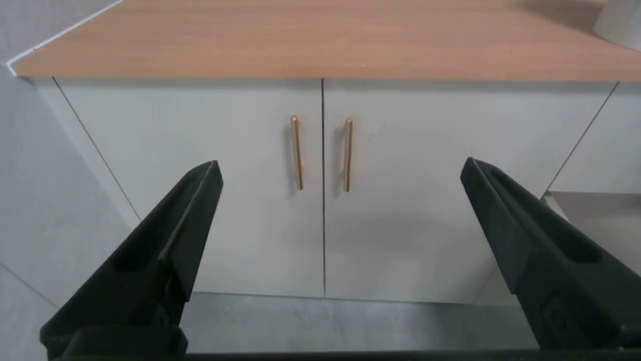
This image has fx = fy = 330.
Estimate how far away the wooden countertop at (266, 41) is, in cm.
54.1
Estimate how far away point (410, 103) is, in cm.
49.1
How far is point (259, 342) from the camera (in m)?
0.98
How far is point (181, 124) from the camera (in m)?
0.54
